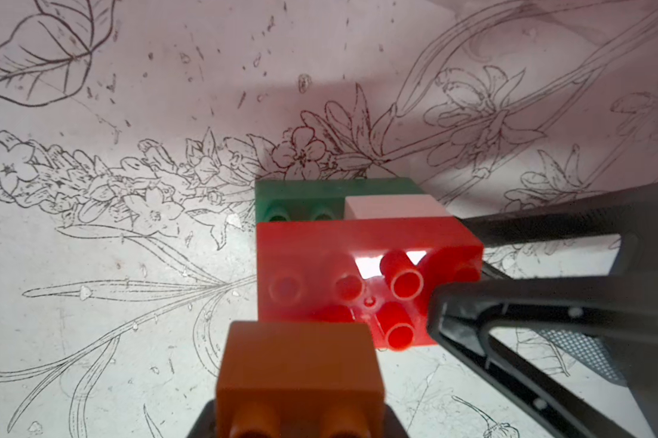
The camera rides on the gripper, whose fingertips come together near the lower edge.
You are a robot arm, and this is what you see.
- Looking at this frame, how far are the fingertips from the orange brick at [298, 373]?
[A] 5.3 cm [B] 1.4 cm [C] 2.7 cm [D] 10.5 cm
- C
